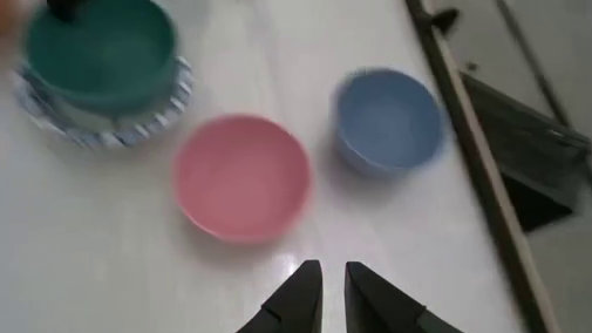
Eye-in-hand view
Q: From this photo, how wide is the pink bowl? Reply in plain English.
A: I'd estimate 0.148 m.
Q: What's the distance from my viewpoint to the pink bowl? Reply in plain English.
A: I'd say 0.468 m.
